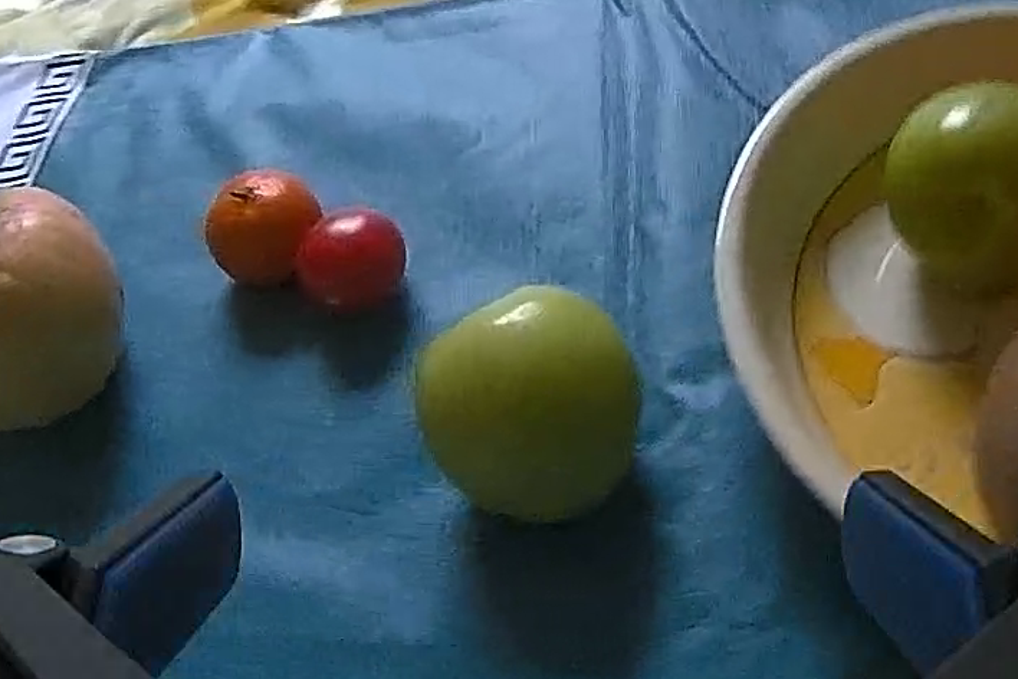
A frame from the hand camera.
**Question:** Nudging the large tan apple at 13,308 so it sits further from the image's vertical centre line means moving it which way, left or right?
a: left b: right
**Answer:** a

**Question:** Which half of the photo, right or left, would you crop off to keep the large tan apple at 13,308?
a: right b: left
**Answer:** a

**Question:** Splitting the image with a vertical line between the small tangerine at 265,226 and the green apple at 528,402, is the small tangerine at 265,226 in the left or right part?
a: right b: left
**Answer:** b

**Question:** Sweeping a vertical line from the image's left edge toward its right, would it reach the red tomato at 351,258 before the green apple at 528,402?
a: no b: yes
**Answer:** b

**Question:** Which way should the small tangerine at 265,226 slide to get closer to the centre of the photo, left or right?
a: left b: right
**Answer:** b

